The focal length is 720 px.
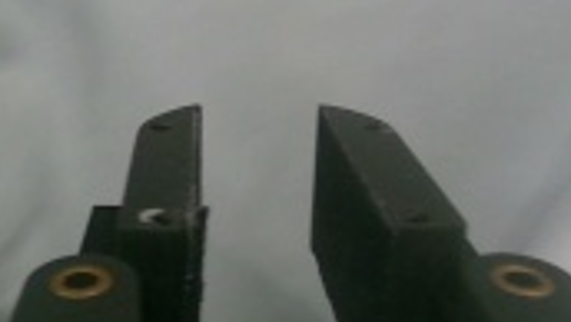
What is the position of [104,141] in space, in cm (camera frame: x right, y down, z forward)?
(-4.8, -0.5, 18.7)

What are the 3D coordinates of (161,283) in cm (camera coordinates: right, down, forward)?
(-1.3, 1.3, 7.4)

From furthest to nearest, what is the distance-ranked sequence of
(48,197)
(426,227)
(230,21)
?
(230,21) → (48,197) → (426,227)

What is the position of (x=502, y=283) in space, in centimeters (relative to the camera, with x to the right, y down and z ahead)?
(2.0, 1.2, 7.3)

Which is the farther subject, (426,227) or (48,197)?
(48,197)

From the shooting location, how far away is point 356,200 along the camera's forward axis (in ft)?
0.28

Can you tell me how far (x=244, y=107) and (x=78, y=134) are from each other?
0.150 ft

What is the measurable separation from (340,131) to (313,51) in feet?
0.34

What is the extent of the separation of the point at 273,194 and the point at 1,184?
71 mm

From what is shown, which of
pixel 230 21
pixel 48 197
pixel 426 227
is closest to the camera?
pixel 426 227

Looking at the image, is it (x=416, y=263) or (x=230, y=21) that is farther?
(x=230, y=21)

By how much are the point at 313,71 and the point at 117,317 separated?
0.14 metres

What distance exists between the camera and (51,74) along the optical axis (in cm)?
20.5

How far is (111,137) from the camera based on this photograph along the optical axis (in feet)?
0.62

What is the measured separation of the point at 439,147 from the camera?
6.90 inches

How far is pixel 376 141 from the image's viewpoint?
9.4 centimetres

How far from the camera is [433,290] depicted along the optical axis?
7.6 centimetres

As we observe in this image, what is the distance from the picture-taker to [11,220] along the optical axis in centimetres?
17.4

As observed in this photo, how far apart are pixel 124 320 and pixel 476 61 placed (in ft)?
0.46

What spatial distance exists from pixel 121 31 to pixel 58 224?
68 mm

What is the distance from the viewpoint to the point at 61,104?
0.647ft

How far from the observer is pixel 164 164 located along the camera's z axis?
8.6cm
